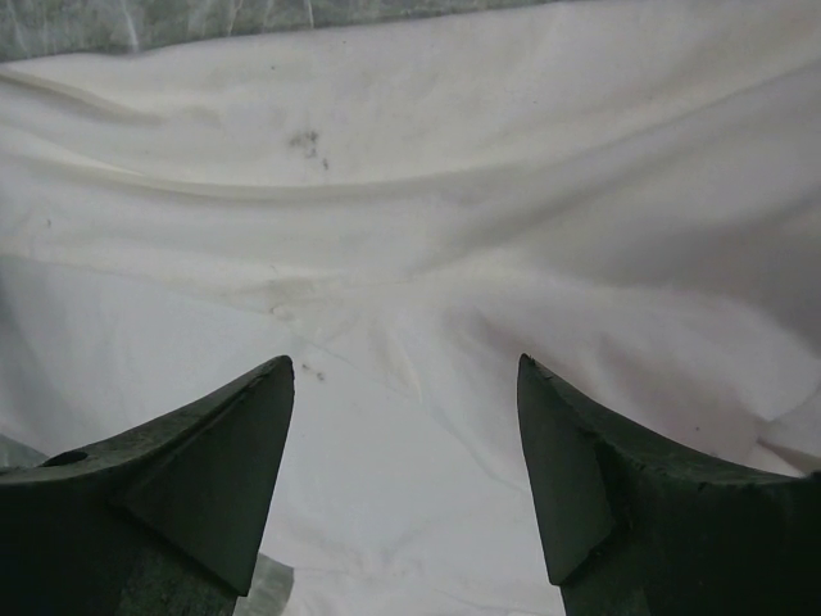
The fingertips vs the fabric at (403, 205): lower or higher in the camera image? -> Lower.
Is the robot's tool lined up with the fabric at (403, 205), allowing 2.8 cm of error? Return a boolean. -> True
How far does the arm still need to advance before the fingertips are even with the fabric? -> 9.2 cm.
